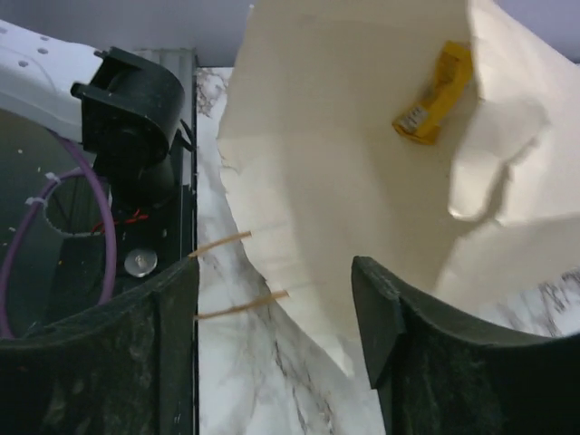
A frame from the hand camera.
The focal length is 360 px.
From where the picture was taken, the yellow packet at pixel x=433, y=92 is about 15.4 in away.
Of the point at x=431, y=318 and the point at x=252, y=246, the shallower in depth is the point at x=431, y=318.
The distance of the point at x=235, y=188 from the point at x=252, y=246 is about 2.3 in.
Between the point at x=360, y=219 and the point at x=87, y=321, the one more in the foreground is the point at x=87, y=321.
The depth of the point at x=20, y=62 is 9.9 in.
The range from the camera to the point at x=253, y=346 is 12.0 in.
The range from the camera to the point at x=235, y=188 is 13.4 in.
